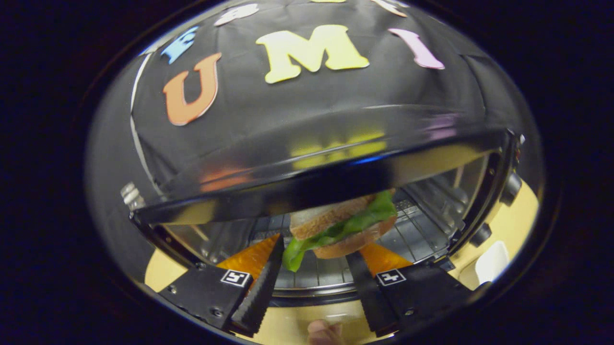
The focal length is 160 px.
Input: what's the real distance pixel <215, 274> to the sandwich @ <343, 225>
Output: 94 mm.
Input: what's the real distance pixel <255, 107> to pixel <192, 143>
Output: 306 mm.
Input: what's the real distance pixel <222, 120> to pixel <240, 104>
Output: 87 mm.
